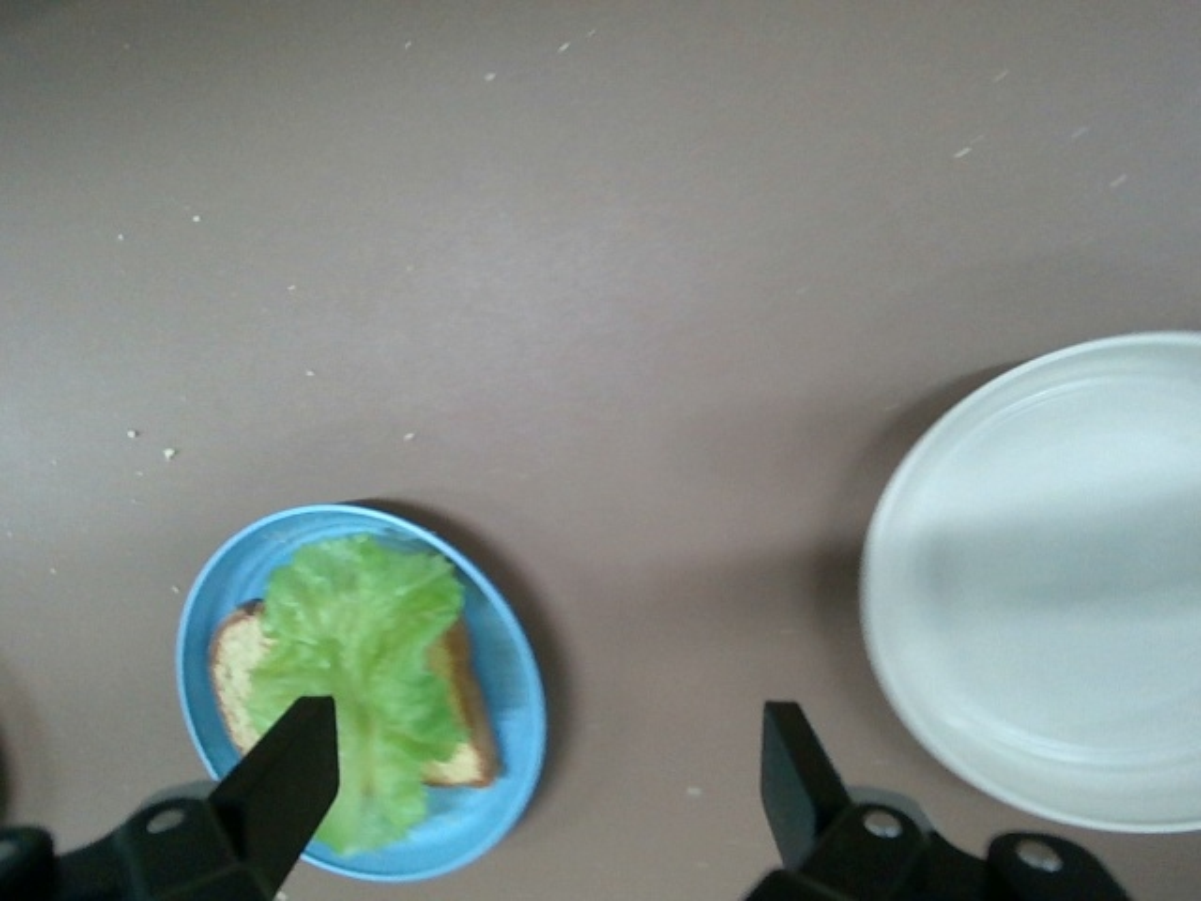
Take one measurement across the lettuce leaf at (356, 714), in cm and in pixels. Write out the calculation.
True size: about 15.2 cm
Endpoints: (352, 537), (360, 851)
Apparent size = sqrt((360 - 352)^2 + (851 - 537)^2) = 314 px
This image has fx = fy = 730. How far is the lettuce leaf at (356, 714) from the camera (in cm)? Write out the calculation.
Distance from the camera = focal length * true size / apparent size = 730 * 15.2 / 314 = 35.3 cm
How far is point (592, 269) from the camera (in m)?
0.325
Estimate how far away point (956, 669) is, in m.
0.303
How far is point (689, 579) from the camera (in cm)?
33.5
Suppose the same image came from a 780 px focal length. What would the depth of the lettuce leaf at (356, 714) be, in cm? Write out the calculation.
Distance from the camera = focal length * true size / apparent size = 780 * 15.2 / 314 = 37.8 cm
